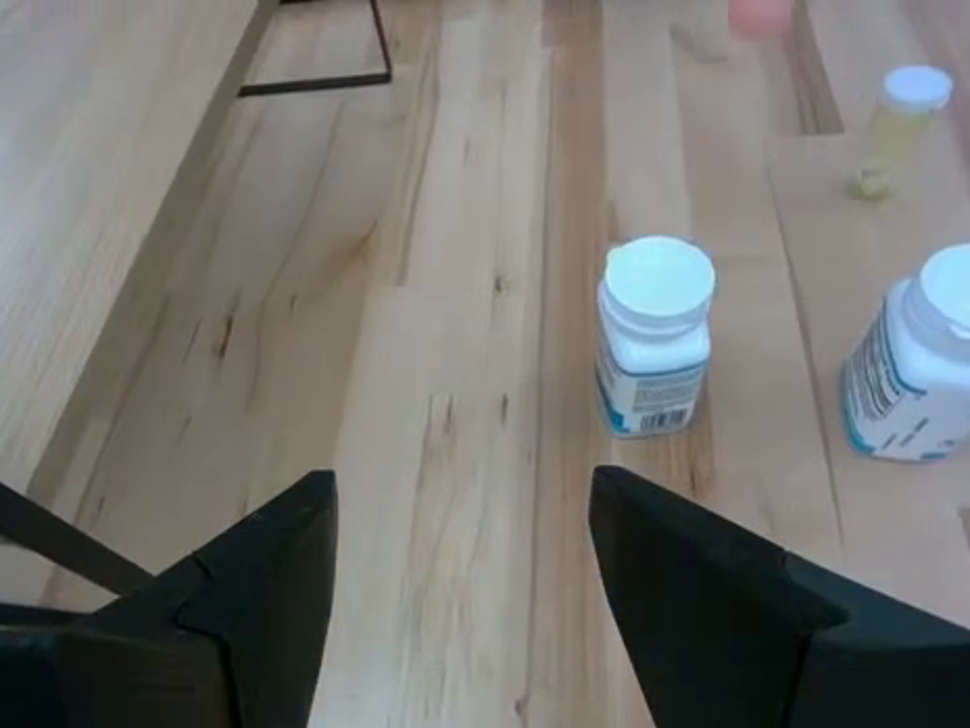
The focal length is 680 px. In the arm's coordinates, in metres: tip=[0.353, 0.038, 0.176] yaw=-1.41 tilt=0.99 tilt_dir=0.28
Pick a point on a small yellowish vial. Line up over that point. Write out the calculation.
Small yellowish vial: pixel (920, 86)
Where the gripper would land: (517, 712)
Error right in the image ≈ 0.210 m
Error up in the image ≈ 0.239 m
Image right, in the arm's axes = (cos(yaw), sin(yaw)) = (cos(-1.41), sin(-1.41)) = (0.160, -0.987)
Image up, in the arm's axes = (-sin(yaw), cos(yaw)) = (0.987, 0.160)
Move = error right * image right + error up * image up = 0.210 * (0.160, -0.987) + 0.239 * (0.987, 0.160) = (0.269, -0.169) m
Goal = tip + move = (0.353, 0.038) + (0.269, -0.169) = (0.622, -0.131) m
Length of the move = sqrt(0.269^2 + (-0.169)^2) = 0.318 m
Already lined up (within 0.02 m)? 0.318 >= 0.02, so no
